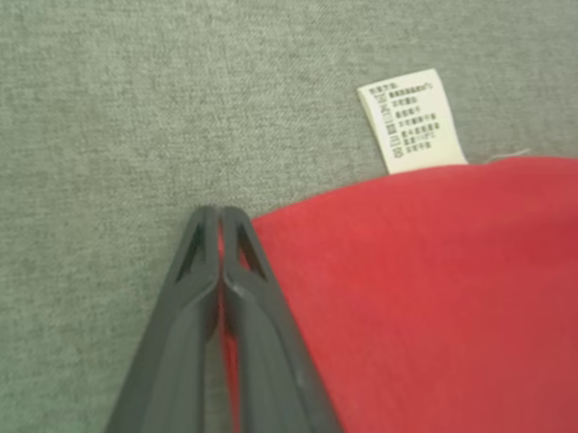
1. If you measured straight from the label seen at [412, 119] to the spot at [518, 276] with a ruler, what would you get? A rough figure will do. Write numbers in words.
two inches
2. Work out how far the spot at [451, 349] is from the camera's viewpoint. A rough figure will do. Write numbers in words.
five inches
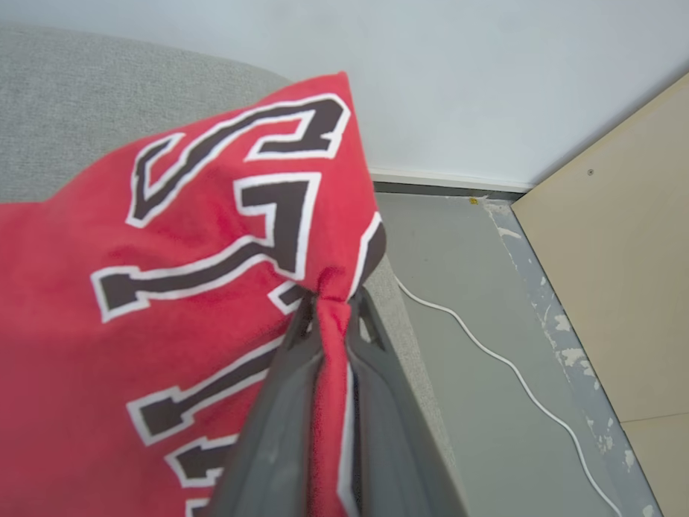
3. If you measured straight from the spot at [673, 30] to the spot at [236, 74] with a ruler, what would you get? A rough figure will do. Write numbers in words.
twenty-six inches
4. Work out how far the spot at [48, 52] is from the camera's viewpoint. A rough figure will do. Write numbers in words.
nine inches
